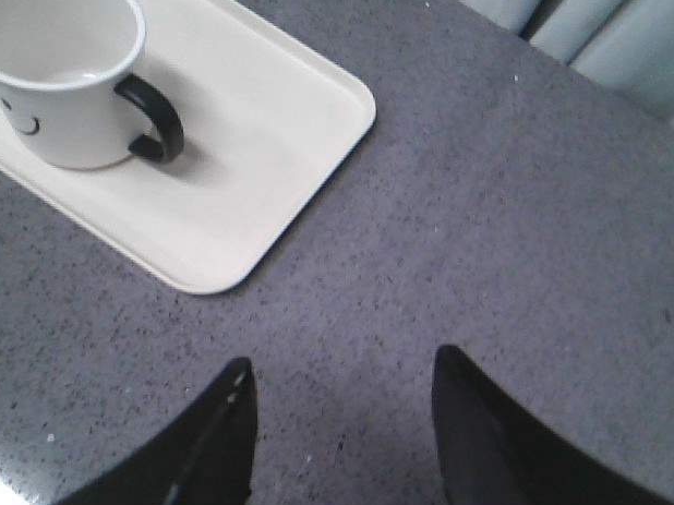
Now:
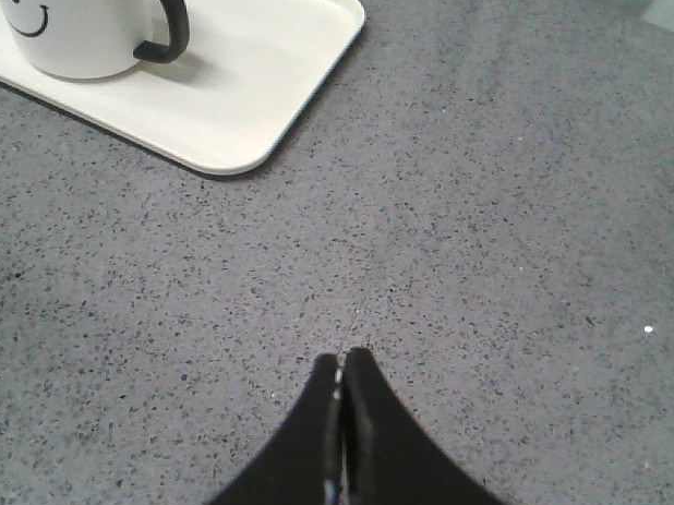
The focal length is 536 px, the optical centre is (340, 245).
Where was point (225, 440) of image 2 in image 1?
out of view
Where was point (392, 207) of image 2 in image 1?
[361, 340]
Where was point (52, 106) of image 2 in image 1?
[41, 197]
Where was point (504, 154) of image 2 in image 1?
[487, 286]
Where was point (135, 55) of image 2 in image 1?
[130, 149]
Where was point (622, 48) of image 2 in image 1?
[639, 165]
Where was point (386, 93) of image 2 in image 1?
[381, 202]
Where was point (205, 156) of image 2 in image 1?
[184, 269]
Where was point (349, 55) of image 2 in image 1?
[352, 152]
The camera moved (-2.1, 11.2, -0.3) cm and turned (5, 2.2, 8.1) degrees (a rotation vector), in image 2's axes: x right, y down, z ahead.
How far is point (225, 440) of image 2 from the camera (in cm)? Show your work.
In image 1: out of view, so can't triangulate
Depth by eye ≈ 24.6 cm
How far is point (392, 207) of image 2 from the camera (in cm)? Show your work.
In image 1: (361, 340)
Lens distortion: small
With the camera's turn undone = (361, 340) rotated by (-5, -2.2, -8.1) degrees = (357, 386)
Shift in y = 386 - 207 = 179 px
Pixels from centre = 386 - 245 = 141 px
Depth = (focal length · move down - pixels from centre · move ahead) / shift = (536 · 11.2 - 141 · (-0.3)) / 179 = (6003.2 - (-42.3)) / 179 = 6045.5 / 179 = 33.8 cm
